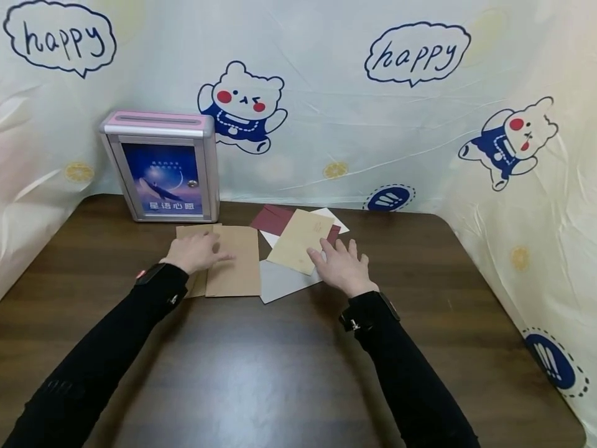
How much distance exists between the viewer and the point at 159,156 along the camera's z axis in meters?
0.576

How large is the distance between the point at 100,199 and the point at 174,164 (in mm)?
327

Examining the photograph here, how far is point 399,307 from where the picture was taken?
0.638 m

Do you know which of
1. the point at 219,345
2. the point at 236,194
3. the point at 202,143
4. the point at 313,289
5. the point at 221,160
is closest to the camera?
the point at 219,345

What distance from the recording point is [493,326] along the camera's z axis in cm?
63.3

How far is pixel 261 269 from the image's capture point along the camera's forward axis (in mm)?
648

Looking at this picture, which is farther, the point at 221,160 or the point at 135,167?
the point at 221,160

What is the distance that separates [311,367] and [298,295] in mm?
158

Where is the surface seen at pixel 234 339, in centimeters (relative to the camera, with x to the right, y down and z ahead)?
(-11.5, 23.1, 51.9)

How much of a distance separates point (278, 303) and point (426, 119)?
0.552 m

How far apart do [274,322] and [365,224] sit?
0.438m

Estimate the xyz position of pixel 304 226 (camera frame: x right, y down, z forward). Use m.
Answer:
(0.014, 0.008, 0.770)

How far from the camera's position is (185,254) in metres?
0.496

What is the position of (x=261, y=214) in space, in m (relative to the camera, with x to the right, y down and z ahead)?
(-0.103, -0.029, 0.794)

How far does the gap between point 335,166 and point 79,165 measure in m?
0.600

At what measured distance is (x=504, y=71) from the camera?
596 millimetres

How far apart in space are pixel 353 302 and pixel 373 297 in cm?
3.1

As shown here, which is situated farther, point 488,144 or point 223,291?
point 488,144

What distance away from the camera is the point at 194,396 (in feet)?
1.448

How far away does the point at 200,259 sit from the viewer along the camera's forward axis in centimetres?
51.8

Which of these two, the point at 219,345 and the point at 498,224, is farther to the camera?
the point at 498,224

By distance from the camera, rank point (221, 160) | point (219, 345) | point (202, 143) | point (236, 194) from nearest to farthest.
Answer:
point (219, 345), point (202, 143), point (221, 160), point (236, 194)

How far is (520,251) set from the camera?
1.989ft
